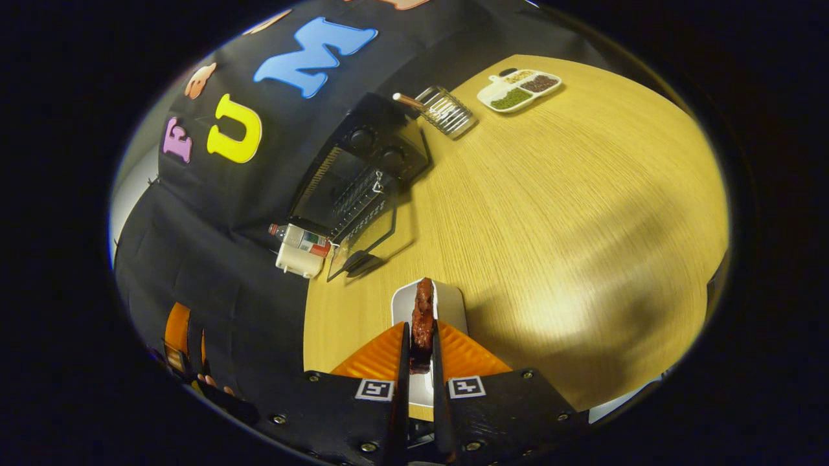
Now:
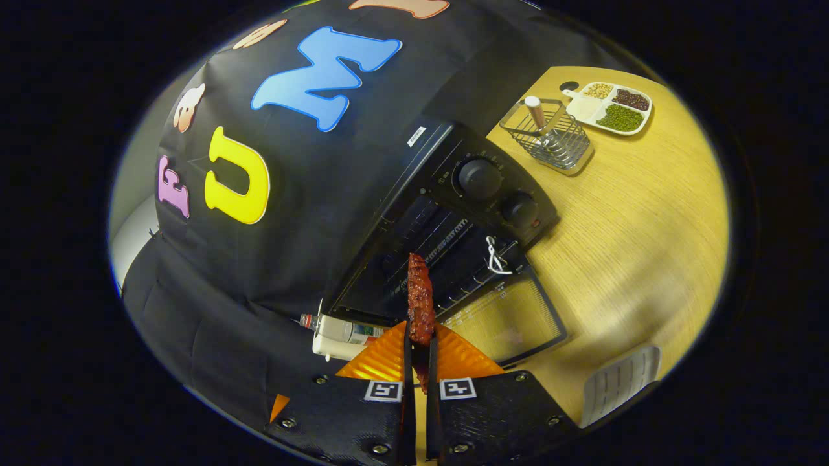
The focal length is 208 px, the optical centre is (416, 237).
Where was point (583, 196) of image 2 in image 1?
[452, 153]
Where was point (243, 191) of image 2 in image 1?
[240, 139]
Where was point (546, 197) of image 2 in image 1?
[415, 151]
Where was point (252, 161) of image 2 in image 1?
[250, 118]
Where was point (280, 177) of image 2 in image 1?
[269, 128]
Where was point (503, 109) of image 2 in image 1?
[450, 86]
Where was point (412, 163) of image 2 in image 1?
[333, 130]
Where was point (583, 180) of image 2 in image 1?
[459, 142]
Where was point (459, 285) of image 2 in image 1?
[362, 202]
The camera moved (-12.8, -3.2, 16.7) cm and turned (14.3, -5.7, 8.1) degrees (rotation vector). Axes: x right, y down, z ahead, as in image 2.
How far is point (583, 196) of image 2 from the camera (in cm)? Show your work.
Same point in image 1: (452, 153)
Lens distortion: too large to triangulate
Depth by eye: about 19.4 cm
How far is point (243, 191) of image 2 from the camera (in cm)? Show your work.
Same point in image 1: (240, 139)
Lens distortion: too large to triangulate
Depth by eye: about 46.3 cm
